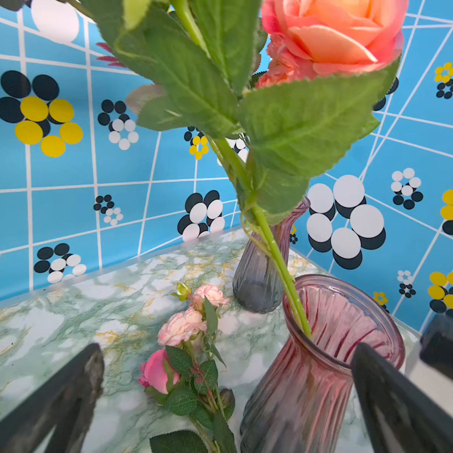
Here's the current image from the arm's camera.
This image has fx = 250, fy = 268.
Q: Give me the depth of the stem seen at (297, 308).
[A] 9.5 centimeters
[B] 20.1 centimeters
A: [B]
Q: Give me the depth of the purple vase seen at (256, 279).
[A] 74.1 centimeters
[B] 46.5 centimeters
A: [B]
Q: Give me the depth of the pink flower seen at (186, 323).
[A] 37.9 centimeters
[B] 18.2 centimeters
[C] 4.2 centimeters
[D] 8.7 centimeters
A: [A]
Q: Give me the depth of the pink rose seen at (208, 291).
[A] 43.4 centimeters
[B] 20.0 centimeters
A: [A]
Q: Left or right: which way must the jaws travel to line up with the pink rose seen at (208, 291)?
[A] left
[B] right
A: [A]
Q: Does the purple vase seen at (256, 279) sit on the left-hand side of the gripper in this picture?
[A] Yes
[B] No
A: [B]
Q: On which side, left or right, of the fingers is the pink flower seen at (186, 323)?
[A] right
[B] left
A: [B]
